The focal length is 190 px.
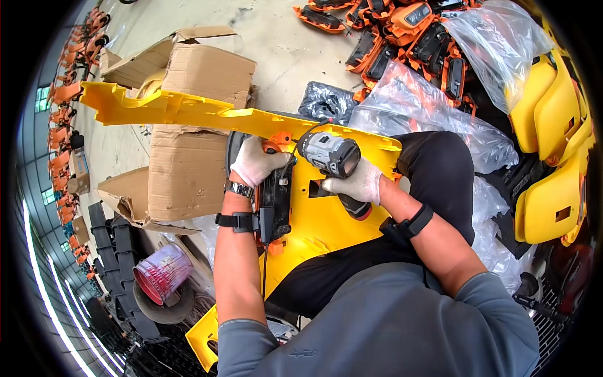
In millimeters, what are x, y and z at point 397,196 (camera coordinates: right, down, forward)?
(157, 9, 306)

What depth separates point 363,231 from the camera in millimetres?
540

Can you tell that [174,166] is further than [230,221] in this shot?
Yes

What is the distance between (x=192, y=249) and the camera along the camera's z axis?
1.119m

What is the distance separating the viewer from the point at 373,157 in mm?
503

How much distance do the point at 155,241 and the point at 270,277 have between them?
5.458 feet

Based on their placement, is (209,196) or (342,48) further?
(342,48)

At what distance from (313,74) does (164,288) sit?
1359 mm

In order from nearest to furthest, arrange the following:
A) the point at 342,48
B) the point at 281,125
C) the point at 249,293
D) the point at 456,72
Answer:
the point at 249,293
the point at 281,125
the point at 456,72
the point at 342,48

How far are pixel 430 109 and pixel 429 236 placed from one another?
517 mm

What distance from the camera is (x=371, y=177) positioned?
0.312 m

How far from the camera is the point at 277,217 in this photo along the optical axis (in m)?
0.391

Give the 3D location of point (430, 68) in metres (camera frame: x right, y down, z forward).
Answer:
(0.478, -0.474, 0.515)

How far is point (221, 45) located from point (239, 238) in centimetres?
97.7

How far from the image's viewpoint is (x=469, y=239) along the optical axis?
28.7 cm

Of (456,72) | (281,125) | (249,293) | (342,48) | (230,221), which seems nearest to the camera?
(249,293)

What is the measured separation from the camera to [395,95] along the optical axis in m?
0.572

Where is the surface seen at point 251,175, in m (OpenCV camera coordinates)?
(-0.098, -0.029, 0.333)

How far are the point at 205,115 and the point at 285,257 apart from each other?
0.371 m

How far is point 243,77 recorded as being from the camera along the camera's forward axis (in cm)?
45.1

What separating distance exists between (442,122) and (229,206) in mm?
740

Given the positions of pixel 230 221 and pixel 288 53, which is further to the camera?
pixel 288 53

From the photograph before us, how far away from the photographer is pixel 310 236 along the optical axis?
52.7cm
